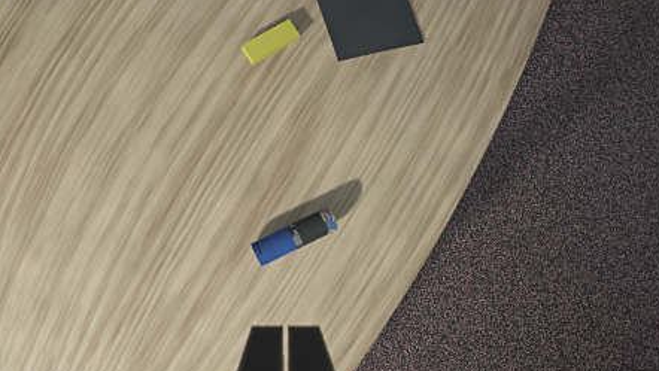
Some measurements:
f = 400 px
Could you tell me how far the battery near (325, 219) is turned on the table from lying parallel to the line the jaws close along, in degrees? around 25°
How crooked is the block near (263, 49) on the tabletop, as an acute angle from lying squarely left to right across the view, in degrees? around 33°
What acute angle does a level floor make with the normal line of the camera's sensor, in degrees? around 79°
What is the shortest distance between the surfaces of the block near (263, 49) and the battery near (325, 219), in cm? around 13cm
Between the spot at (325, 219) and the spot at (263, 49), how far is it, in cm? around 15cm
